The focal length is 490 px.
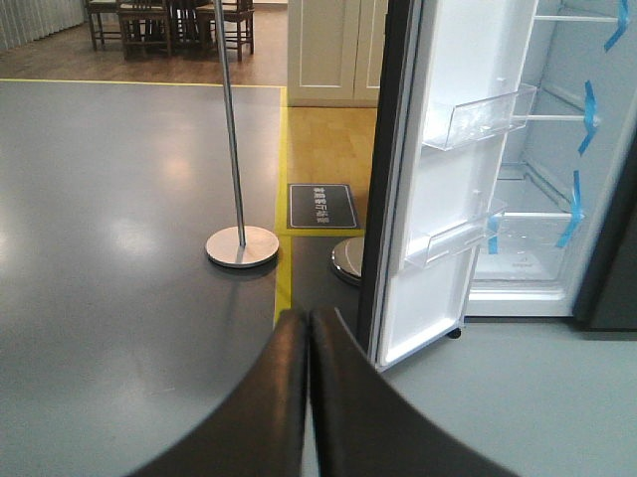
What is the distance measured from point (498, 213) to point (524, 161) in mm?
488

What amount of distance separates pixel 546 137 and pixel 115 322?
1448 millimetres

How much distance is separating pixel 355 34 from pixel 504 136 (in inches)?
103.82

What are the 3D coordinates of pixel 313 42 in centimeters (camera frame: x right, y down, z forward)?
(4.4, -123.7, 346.5)

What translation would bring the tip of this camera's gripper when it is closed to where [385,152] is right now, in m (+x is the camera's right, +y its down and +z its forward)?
(0.152, -0.157, 0.831)

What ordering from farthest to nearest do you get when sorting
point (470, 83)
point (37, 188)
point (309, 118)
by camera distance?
1. point (309, 118)
2. point (37, 188)
3. point (470, 83)

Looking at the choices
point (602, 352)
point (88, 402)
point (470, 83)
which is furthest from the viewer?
point (602, 352)

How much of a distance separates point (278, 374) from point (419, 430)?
1.05 inches

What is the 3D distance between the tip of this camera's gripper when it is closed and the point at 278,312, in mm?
1425

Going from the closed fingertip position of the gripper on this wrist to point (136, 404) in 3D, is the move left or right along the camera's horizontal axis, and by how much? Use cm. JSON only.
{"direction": "left", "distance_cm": 41.4}

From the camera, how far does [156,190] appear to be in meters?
2.28

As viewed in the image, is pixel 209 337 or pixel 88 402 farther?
pixel 209 337

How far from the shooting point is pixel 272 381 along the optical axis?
8.3cm

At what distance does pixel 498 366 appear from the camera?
52.63 inches

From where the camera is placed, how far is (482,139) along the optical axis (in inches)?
41.93

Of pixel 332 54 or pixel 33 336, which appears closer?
pixel 33 336

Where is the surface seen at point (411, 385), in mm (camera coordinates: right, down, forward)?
(270, 432, 1275)

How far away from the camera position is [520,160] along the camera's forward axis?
1722 millimetres

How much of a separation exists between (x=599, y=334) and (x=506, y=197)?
1.628 ft

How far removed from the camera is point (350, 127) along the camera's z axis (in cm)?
318.2

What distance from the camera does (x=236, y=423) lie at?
71 millimetres

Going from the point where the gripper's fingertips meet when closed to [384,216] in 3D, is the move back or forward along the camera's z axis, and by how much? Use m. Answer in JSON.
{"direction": "forward", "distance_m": 0.881}

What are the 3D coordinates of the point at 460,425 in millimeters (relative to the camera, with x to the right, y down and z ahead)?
(361, 491, 1166)

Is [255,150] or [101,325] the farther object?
[255,150]

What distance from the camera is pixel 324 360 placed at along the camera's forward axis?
9.1cm

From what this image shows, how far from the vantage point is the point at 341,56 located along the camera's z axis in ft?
11.58

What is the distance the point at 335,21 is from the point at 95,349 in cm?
279.1
